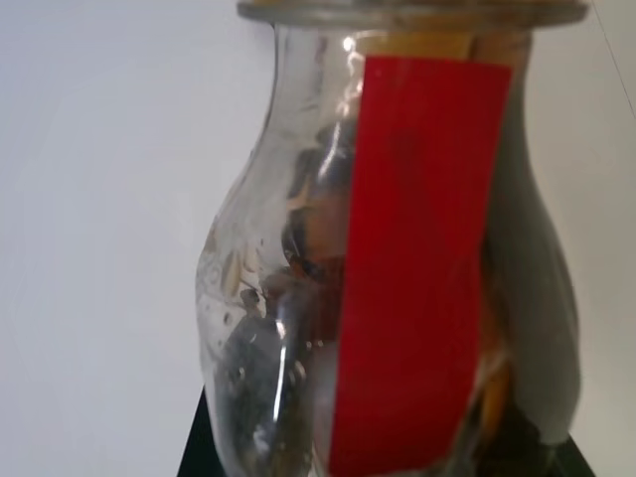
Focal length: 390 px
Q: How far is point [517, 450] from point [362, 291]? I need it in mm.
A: About 71 mm
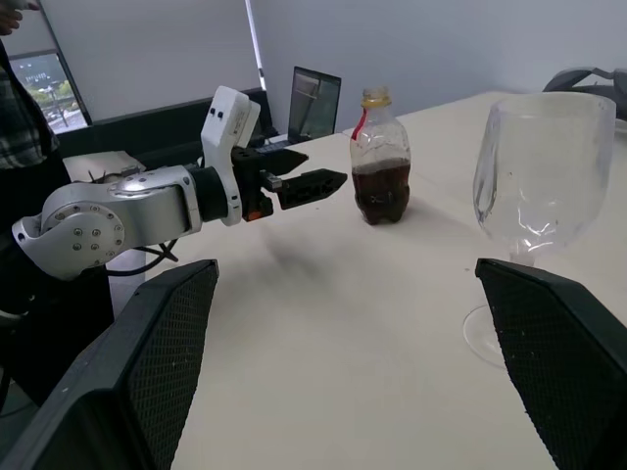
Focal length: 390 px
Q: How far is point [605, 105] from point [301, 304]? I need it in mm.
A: About 265 mm
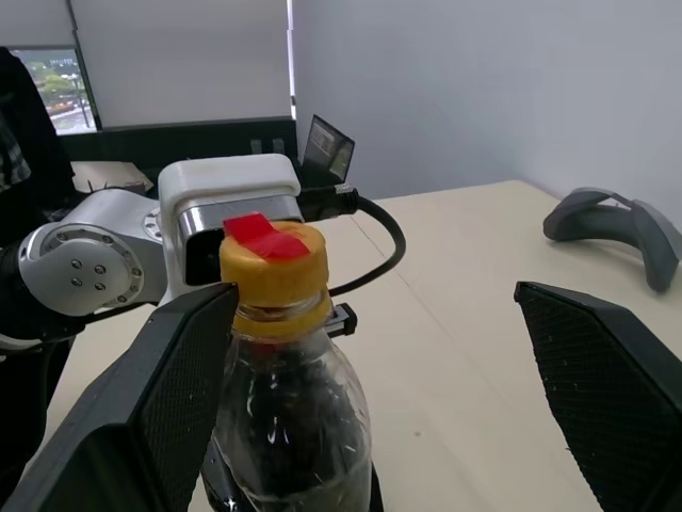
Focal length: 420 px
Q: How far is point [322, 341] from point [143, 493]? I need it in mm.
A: About 71 mm
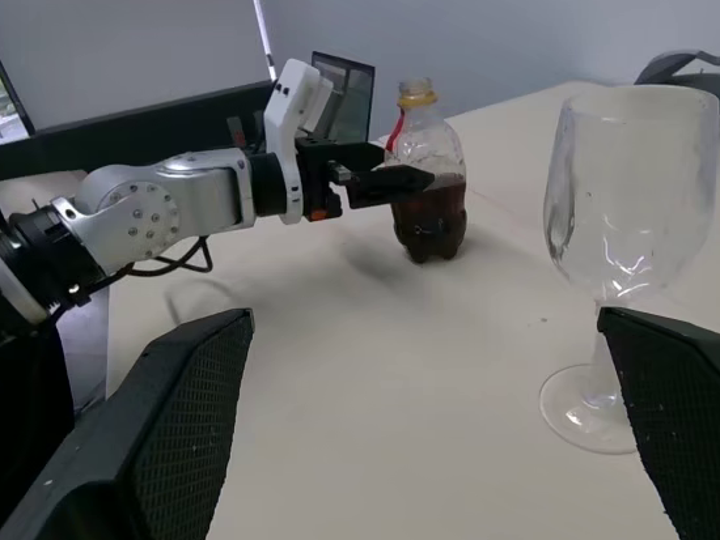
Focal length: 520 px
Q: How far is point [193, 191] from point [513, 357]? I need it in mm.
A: About 239 mm
